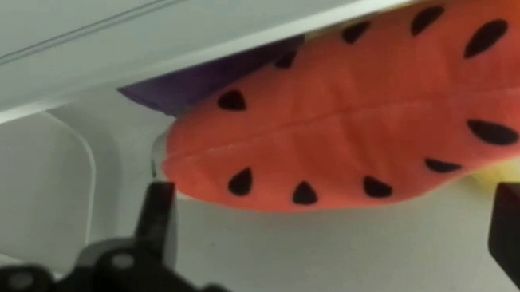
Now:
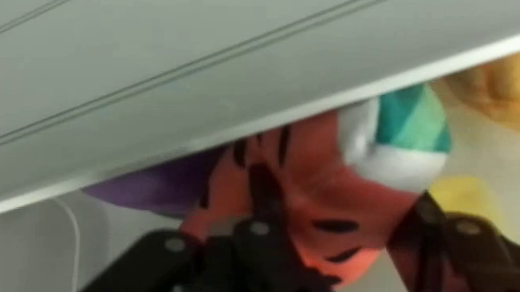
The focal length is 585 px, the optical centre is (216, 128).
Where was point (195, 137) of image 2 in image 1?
[243, 37]
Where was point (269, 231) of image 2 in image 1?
on the gripper
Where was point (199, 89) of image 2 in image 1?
out of view
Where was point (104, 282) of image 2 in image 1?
on the gripper
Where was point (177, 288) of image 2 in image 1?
on the gripper
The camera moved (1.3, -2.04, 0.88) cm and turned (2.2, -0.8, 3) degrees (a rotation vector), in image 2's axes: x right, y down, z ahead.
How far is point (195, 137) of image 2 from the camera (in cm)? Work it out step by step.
Same point in image 1: (243, 37)
Lens distortion: small
Corrected for the turn = (243, 37) rotated by (-2.2, 0.8, -3) degrees = (247, 58)
Parallax in y = 58 − 137 = -79 px
Pixels from centre = 58 − 128 = -70 px
Depth = (focal length × move down − pixels from centre × move ahead) / parallax = (585 × (-2.04) − (-70) × 0.88) / (-79) = (-1193.4 − (-61.6)) / (-79) = -1131.8 / (-79) = 14.3 cm
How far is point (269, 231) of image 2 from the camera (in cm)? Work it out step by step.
Same point in image 1: it moves with the camera, so can't triangulate
Depth by eye ≈ 12.6 cm
